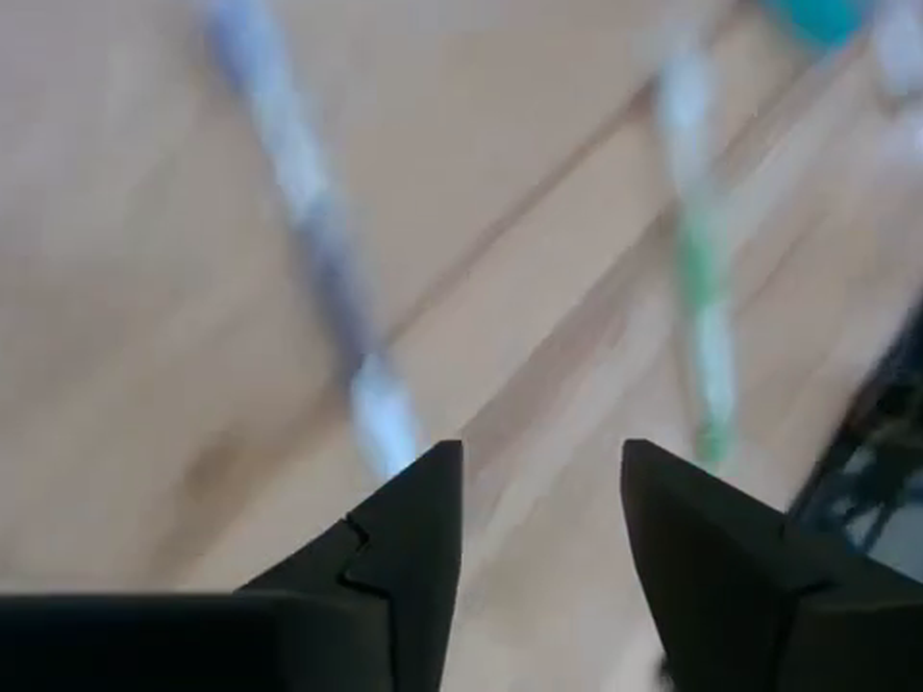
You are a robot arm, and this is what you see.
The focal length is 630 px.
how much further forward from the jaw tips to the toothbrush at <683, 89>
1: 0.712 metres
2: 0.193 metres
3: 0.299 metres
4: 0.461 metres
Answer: 2
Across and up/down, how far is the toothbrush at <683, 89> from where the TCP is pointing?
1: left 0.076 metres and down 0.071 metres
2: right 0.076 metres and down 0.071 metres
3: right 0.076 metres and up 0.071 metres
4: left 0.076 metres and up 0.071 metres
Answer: 3
